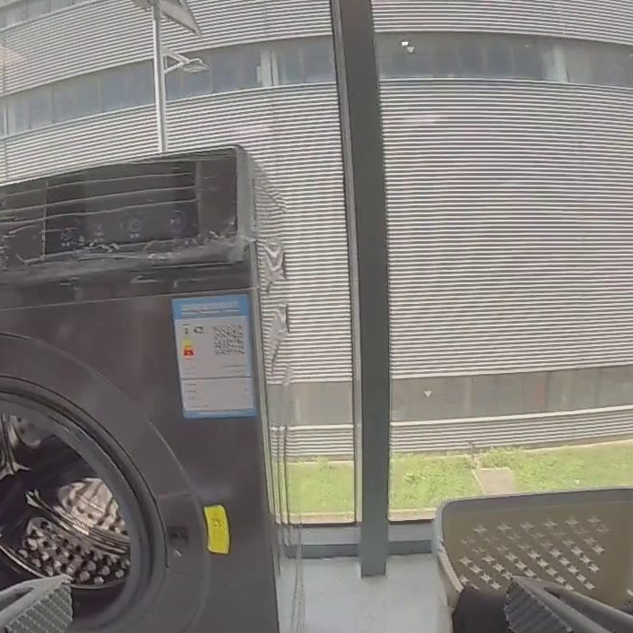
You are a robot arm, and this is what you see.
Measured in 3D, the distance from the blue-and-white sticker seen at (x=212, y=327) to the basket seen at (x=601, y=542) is 73.5 centimeters.
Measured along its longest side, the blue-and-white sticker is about 10.7 centimeters.
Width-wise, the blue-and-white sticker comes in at 6.6 centimeters.
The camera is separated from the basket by 65.0 centimeters.
